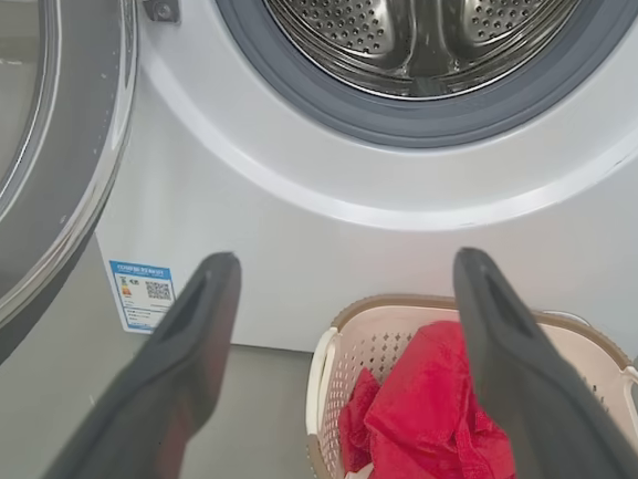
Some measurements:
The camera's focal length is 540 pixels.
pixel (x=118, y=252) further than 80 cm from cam no
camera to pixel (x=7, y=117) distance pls 30.1 cm
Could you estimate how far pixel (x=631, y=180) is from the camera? 43.8 cm
